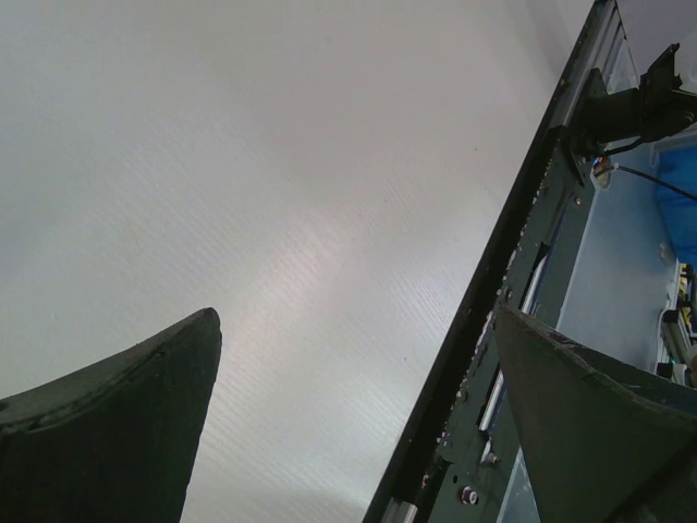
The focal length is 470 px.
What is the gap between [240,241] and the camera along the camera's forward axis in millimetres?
260

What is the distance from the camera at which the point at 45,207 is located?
0.20 m

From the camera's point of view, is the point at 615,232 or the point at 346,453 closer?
the point at 346,453

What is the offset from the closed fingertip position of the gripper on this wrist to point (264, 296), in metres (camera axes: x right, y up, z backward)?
(-0.051, -0.002, -0.120)

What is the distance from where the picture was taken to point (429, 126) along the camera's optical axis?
0.39m

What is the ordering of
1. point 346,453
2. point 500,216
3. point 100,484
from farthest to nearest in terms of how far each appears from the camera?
point 500,216
point 346,453
point 100,484

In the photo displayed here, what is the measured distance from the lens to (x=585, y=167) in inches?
24.19

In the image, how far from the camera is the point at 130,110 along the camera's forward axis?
0.23 meters

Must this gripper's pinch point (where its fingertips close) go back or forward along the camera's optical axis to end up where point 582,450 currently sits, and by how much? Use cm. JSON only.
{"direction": "back", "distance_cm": 5.9}

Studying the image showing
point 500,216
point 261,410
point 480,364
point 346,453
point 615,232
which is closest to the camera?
point 261,410

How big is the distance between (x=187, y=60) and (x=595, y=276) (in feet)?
1.89

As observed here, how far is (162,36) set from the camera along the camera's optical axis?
23.9 cm

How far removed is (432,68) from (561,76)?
1.009 ft

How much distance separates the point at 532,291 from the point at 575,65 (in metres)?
0.35

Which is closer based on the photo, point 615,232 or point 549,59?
point 549,59

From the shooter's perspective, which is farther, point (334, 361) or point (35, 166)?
point (334, 361)

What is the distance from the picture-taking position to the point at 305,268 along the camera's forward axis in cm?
29.0

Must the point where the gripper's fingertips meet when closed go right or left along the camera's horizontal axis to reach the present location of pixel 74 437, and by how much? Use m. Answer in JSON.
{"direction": "left", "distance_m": 0.047}

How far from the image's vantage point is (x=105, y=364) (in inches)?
3.94

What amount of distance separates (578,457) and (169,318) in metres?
0.19

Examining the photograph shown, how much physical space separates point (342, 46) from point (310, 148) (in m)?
0.08

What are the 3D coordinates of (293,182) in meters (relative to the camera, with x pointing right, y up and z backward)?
(-0.033, 0.048, -0.289)

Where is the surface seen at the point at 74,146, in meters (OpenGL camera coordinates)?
(-0.119, 0.050, -0.208)

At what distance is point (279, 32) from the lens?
11.38 inches

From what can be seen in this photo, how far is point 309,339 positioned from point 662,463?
23.4 cm

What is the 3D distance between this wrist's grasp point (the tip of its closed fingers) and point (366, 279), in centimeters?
17.8

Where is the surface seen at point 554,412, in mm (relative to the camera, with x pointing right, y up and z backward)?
(46, -34, -103)
